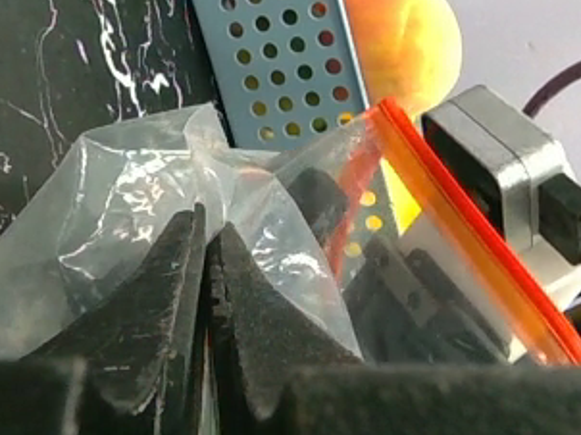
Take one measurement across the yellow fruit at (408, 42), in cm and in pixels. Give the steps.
Actual size ≈ 5.4 cm
Edge pixels: (359, 57), (459, 28)
Apparent size = sqrt((459 - 359)^2 + (57 - 28)^2) = 104 px
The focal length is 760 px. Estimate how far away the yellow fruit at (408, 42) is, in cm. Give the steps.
Distance from the camera = focal length * actual size / apparent size = 760 * 5.4 / 104 = 39.5 cm
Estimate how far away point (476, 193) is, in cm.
23.7
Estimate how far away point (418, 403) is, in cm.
3.2
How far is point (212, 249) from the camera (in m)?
0.125
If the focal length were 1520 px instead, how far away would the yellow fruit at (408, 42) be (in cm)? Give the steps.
Distance from the camera = focal length * actual size / apparent size = 1520 * 5.4 / 104 = 78.9 cm
